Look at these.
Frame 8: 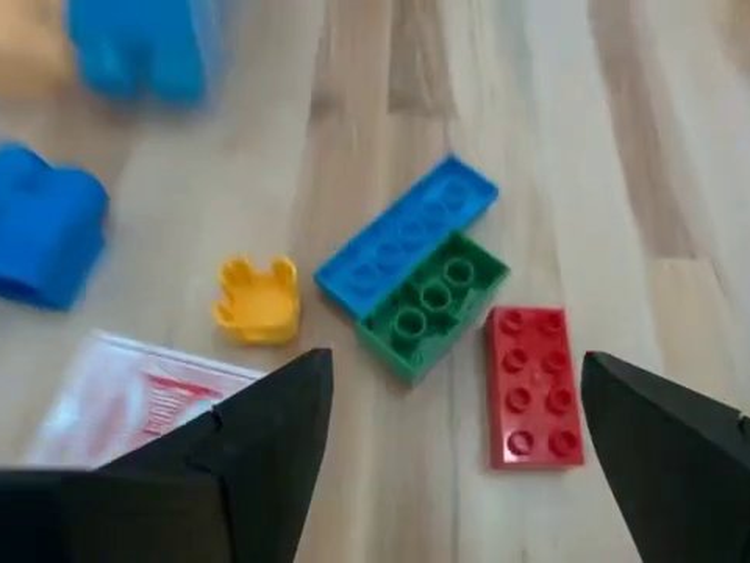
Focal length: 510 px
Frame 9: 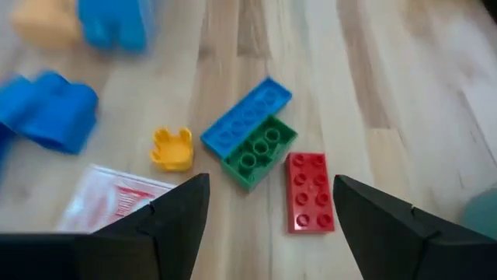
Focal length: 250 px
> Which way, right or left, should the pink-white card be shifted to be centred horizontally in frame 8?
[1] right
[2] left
1
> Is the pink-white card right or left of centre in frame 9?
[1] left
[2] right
1
